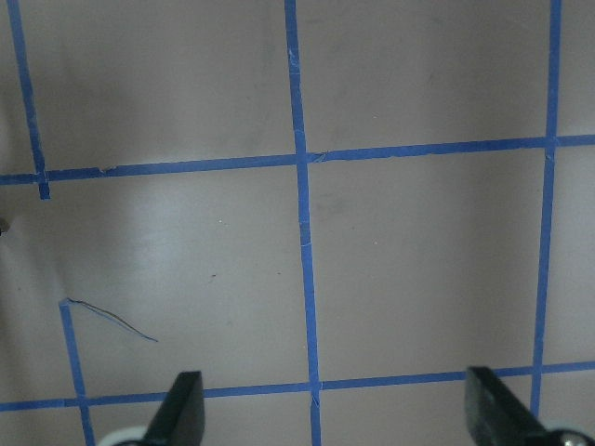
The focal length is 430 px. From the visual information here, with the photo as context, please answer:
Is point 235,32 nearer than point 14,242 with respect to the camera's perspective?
Yes

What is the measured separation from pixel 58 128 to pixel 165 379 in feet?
0.892

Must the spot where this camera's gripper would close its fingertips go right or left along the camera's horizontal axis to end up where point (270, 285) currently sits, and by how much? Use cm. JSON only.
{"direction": "left", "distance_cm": 4.4}

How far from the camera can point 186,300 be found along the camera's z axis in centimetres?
43.5

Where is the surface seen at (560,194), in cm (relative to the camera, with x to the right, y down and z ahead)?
(25.4, -2.5, 42.3)

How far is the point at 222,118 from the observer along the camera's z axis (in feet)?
1.311

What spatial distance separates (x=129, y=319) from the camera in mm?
438

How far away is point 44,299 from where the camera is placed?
1.413 ft

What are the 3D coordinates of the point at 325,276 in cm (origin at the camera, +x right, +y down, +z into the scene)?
(2.3, 5.7, 43.4)

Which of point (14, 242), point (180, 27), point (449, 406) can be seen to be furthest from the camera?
point (449, 406)

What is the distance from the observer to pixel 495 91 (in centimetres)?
40.1

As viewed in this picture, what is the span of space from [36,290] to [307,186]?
29.0cm

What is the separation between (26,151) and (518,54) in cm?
46.6

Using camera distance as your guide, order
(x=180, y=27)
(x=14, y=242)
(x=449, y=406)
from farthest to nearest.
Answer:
(x=449, y=406), (x=14, y=242), (x=180, y=27)

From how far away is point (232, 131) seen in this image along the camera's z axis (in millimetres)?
402

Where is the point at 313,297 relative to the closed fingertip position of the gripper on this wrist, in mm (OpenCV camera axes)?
(0, 19, 279)

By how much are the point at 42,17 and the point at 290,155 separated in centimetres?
25.1

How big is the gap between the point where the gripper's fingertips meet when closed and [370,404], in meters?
0.342

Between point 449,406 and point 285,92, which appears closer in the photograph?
point 285,92

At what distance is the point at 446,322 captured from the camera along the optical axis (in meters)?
0.448

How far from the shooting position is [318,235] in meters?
0.425

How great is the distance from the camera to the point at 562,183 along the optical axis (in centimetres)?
42.1

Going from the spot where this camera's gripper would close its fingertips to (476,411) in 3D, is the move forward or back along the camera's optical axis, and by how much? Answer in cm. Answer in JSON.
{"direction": "back", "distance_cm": 2.3}

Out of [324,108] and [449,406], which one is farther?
[449,406]

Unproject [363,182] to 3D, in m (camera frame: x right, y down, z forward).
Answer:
(0.058, -0.036, 0.416)

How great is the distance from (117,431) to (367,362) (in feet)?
0.921

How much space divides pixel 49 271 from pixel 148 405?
0.174 meters
